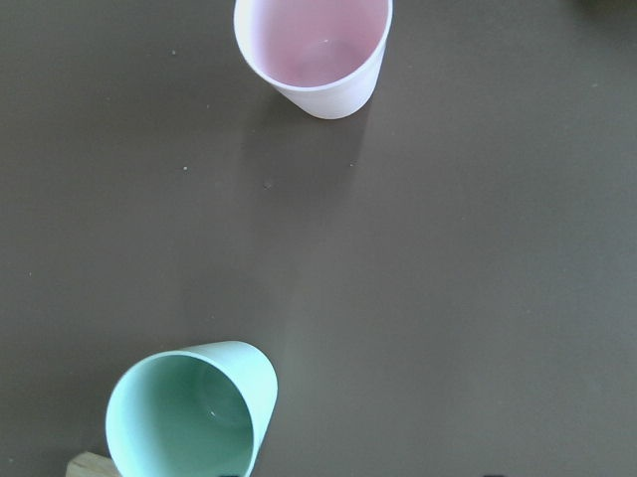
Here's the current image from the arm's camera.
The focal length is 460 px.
1. Need the farther of the point at column 71, row 141 and the point at column 538, row 32 from the camera.
point at column 71, row 141
2. How far is the point at column 71, row 141 from the point at column 311, row 153 (mm)? Just the number.
174
3. I want to know how far the point at column 311, row 153 is from the camera. Report lengths in mm. Just the number.
300
4. What's the depth to the point at column 64, row 350 (mm)? Just the number.
321
5. Say the depth of the point at column 356, row 376. Report lengths in mm. Just the number.
289
6. Estimate the distance from the camera to the point at column 30, row 199. Report lengths in mm. Just the number.
330
7. For this image, determine the depth of the point at column 410, row 240. Report lengths in mm. Just the number.
287
